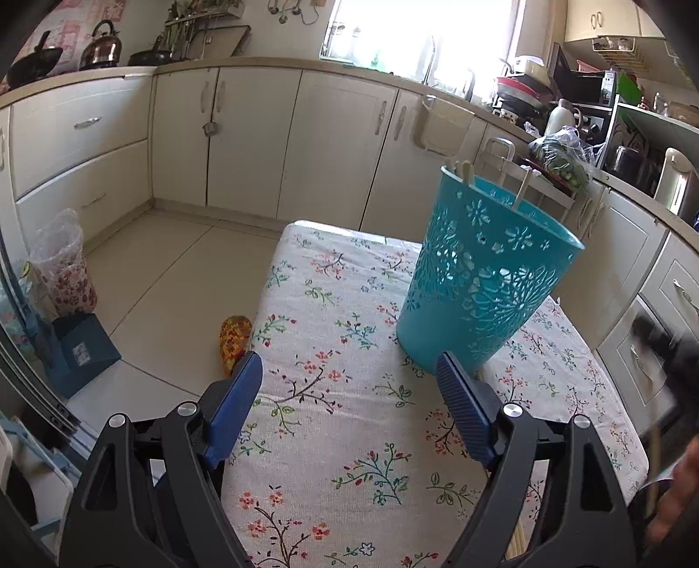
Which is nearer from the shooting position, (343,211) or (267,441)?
(267,441)

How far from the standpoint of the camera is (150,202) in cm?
110.2

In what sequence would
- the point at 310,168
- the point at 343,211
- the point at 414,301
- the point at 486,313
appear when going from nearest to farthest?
the point at 486,313
the point at 414,301
the point at 310,168
the point at 343,211

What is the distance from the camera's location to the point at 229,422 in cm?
7.6

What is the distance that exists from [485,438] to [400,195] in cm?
107.5

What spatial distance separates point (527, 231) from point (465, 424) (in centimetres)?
11.7

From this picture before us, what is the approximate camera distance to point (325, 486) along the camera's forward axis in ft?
0.429

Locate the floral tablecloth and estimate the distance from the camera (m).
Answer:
(341, 393), 0.192 m

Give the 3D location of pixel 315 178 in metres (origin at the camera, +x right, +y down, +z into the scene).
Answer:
(-0.131, -0.428, 1.034)

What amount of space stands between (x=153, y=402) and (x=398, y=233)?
1.088m

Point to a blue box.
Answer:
(83,354)

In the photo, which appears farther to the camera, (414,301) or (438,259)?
(414,301)

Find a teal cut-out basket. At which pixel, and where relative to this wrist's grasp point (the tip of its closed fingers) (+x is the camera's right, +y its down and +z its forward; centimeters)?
(485, 280), offset (9.2, -3.7, 3.3)

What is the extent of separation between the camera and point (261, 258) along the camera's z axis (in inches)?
40.18

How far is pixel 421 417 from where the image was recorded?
7.43 inches

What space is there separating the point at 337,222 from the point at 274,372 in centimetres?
101.2

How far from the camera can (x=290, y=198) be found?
1.094 m

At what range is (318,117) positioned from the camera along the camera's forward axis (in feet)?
2.894

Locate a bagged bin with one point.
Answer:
[66,267]

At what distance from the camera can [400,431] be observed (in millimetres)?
175

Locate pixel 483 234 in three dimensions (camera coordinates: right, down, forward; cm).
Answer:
(8.6, -3.1, 15.2)
